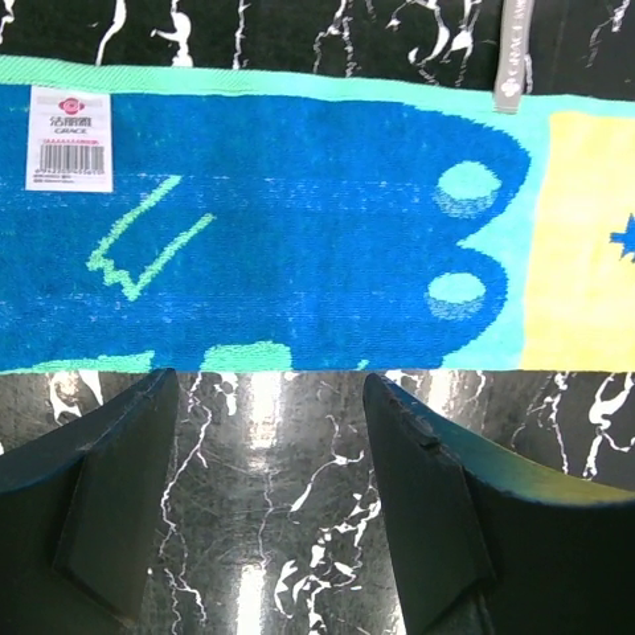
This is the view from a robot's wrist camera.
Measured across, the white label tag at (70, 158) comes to 0.033 m.
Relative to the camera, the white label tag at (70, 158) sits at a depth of 0.218 m.
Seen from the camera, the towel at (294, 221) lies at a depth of 0.237 m.
